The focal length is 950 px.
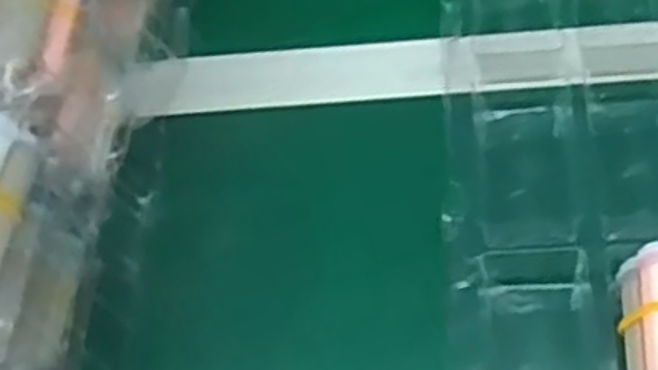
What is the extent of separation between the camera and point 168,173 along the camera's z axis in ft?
1.548

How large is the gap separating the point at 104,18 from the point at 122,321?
0.493ft

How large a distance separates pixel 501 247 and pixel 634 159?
76 mm

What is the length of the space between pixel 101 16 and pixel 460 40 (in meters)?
0.175

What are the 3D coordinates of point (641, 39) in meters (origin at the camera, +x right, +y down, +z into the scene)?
(0.152, -0.071, 0.443)

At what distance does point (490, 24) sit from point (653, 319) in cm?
20.2

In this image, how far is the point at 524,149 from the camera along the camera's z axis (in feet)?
1.451

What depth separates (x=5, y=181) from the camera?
368 mm

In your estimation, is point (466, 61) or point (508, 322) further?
point (466, 61)

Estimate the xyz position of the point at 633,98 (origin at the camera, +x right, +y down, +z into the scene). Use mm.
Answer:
(145, -41, 435)

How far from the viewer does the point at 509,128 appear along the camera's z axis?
45.0 centimetres

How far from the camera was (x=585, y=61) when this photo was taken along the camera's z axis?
447mm

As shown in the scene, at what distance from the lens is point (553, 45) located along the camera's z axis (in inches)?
17.70

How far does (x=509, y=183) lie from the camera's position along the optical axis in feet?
1.413

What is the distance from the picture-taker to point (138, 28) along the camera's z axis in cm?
48.8

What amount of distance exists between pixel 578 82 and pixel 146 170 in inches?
8.32

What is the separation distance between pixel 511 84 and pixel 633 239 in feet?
0.316

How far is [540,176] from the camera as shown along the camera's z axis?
43.3cm

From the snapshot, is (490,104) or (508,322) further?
(490,104)

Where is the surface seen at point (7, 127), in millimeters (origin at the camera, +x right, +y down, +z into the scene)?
(-118, -22, 373)
